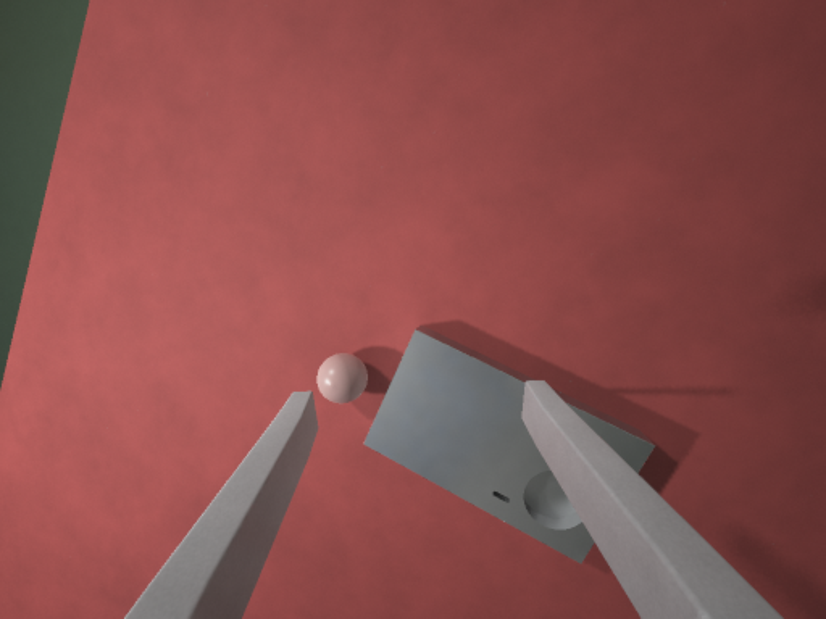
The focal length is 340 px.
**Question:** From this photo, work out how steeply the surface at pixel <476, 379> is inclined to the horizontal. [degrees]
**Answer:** 0°

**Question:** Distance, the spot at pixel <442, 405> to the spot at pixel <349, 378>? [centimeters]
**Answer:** 7.9 centimetres

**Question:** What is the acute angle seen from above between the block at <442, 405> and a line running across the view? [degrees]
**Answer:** 24°

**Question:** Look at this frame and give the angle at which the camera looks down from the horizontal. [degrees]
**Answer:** 77°

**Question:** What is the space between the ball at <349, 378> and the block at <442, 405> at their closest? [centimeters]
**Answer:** 1.9 centimetres

